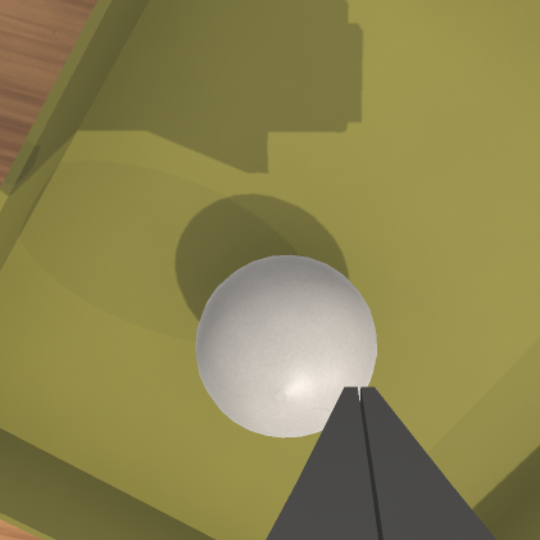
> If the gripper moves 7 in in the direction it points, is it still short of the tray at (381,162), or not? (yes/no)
No.
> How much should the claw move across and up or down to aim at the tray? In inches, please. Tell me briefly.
0.5 in right and 1.2 in up, roughly.
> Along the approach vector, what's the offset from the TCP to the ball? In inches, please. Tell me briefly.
About 1.3 in along the axis.
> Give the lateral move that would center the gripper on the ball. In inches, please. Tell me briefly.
Roughly 0.7 in left for the ball.
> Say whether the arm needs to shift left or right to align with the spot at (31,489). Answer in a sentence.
I'm going with left.
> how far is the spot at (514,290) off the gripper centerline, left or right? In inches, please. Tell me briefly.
About 2.4 in right, I think.
